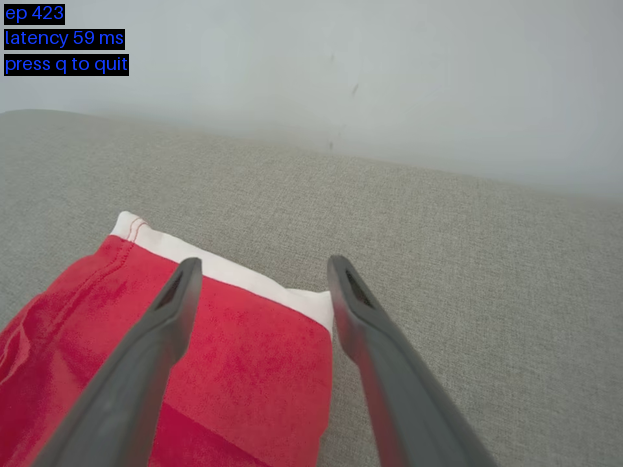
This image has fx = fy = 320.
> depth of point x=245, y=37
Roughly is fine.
17in
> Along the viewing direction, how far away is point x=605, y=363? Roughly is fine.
7in
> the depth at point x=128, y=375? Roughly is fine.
2in
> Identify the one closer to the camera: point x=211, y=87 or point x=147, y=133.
point x=147, y=133
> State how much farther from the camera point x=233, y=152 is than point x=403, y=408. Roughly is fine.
11in
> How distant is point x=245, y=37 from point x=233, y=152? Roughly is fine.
7in
